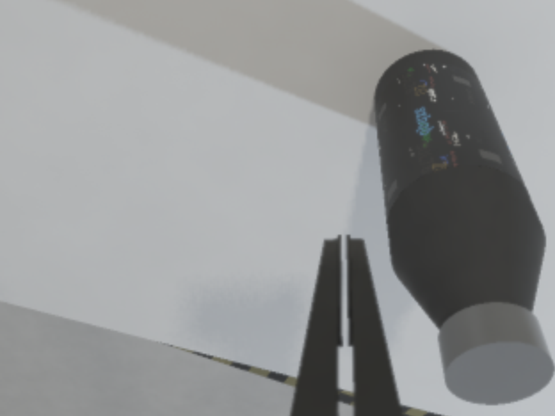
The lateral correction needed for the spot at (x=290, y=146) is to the left.
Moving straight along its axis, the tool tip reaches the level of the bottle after 4.0 cm.
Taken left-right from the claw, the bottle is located 3.7 cm right.
